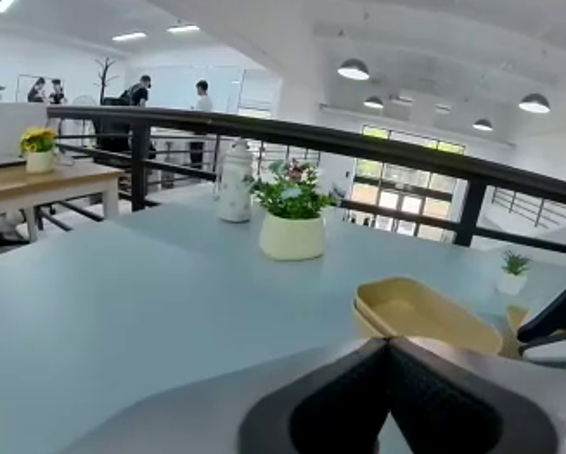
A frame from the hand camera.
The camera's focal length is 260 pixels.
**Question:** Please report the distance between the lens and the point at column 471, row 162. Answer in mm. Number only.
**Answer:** 624

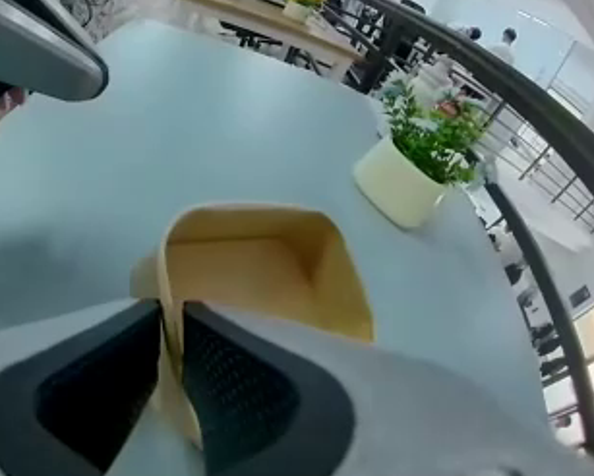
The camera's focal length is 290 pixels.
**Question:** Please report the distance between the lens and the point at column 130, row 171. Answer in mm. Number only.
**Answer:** 256

